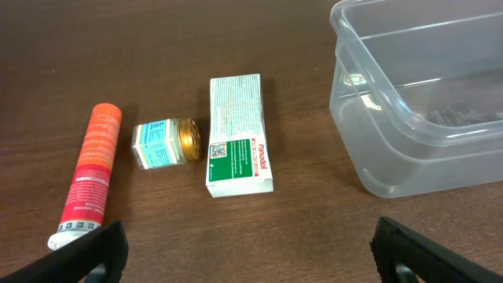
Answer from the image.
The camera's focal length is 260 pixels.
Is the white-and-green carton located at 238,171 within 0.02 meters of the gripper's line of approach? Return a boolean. False
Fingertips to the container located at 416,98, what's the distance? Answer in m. 0.245 meters
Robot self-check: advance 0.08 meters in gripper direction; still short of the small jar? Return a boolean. True
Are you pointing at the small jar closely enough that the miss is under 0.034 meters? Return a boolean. False
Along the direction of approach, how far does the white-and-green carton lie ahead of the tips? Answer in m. 0.097 meters
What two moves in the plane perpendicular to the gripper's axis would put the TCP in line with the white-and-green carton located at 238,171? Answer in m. Left 0.011 meters, down 0.036 meters
